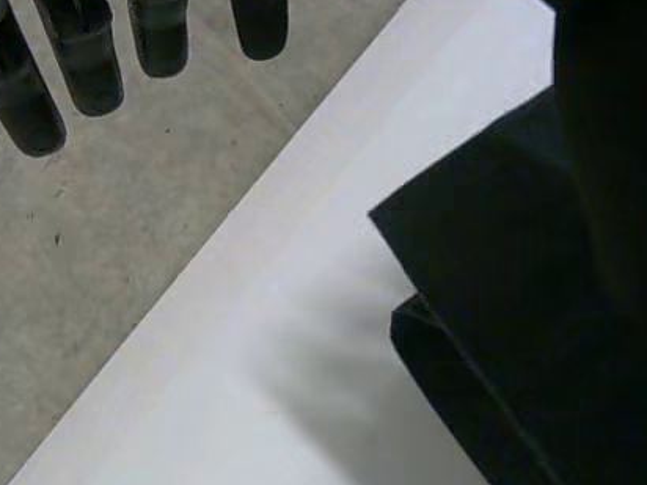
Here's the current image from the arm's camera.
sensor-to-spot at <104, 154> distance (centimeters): 51.2
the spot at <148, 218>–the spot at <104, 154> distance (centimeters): 6.5
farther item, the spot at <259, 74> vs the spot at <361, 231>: spot at <259, 74>
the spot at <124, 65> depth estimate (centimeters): 50.9
